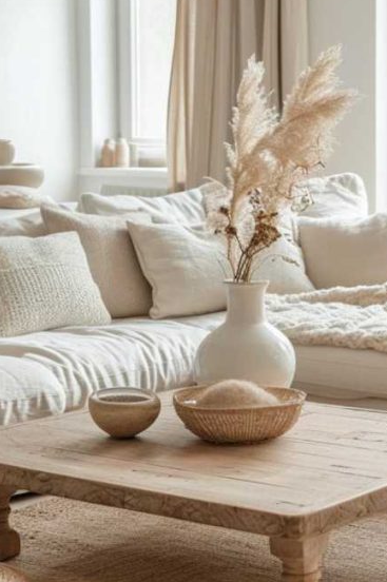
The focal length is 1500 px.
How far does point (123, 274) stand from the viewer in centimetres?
497

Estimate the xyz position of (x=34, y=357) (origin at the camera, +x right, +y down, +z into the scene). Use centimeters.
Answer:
(-45, 19, 424)

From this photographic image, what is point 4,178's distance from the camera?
6.47 metres

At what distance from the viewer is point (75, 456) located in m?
3.28

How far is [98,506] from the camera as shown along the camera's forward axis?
13.2 feet

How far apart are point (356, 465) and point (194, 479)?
0.35 meters

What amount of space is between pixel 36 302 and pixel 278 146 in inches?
56.8

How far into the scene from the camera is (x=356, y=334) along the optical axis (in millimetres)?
4366

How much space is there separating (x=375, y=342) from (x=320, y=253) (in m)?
1.06

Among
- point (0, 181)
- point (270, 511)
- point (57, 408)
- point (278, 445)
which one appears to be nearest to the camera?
point (270, 511)

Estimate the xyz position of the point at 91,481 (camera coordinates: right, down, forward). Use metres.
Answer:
(-0.21, 0.39, 3.06)

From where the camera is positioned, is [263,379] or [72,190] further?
[72,190]

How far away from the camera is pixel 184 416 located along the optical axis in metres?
3.38

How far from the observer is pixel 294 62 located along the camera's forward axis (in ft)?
21.4

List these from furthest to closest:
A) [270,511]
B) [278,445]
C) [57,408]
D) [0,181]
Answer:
1. [0,181]
2. [57,408]
3. [278,445]
4. [270,511]

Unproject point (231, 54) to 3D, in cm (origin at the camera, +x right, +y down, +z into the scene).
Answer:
(17, -106, 673)

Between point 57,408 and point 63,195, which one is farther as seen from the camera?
point 63,195

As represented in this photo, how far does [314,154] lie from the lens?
3.39 metres

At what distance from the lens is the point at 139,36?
7.47 metres

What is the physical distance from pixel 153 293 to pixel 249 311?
1.40 m

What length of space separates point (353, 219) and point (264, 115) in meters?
2.04

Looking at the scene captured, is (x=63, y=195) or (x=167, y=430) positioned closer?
(x=167, y=430)

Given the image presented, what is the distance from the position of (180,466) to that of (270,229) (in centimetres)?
65
